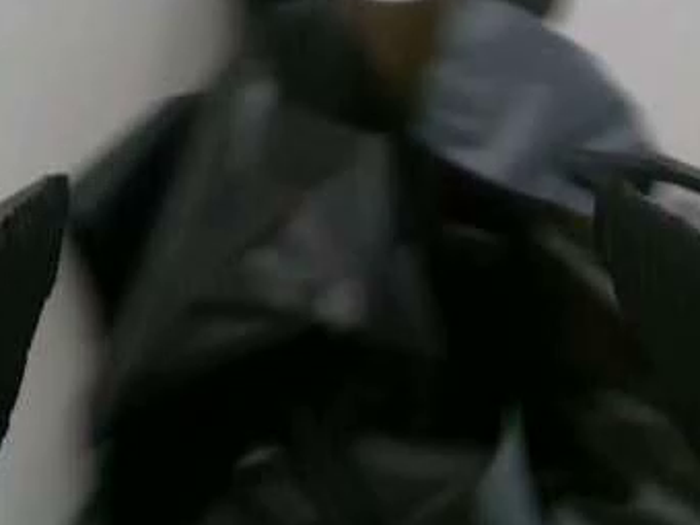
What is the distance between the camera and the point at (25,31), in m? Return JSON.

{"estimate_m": 0.242}

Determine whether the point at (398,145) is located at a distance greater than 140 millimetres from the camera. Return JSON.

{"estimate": true}

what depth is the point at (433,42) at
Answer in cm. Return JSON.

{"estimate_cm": 30.5}

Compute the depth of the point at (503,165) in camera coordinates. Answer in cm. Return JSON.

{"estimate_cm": 29.2}

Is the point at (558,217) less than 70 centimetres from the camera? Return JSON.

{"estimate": true}

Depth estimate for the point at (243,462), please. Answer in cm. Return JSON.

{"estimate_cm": 28.3}

